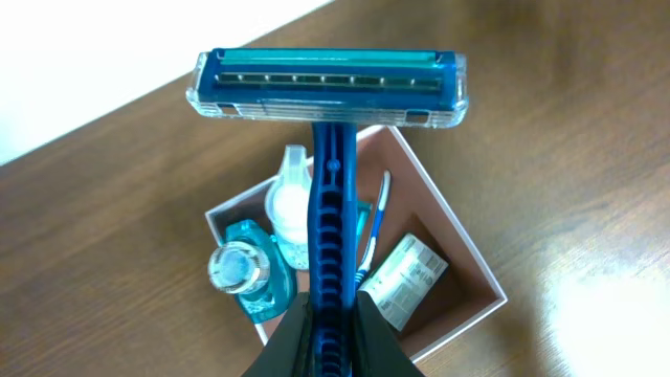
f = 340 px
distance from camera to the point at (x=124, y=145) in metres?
About 0.416 meters
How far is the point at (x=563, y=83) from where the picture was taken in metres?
About 0.438 meters
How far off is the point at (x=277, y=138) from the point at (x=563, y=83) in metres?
About 0.376 meters
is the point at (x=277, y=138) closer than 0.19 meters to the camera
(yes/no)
No
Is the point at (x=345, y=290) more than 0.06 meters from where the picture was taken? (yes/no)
Yes
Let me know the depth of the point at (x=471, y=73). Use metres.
About 0.441 meters
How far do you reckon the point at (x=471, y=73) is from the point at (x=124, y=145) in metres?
About 0.449 meters
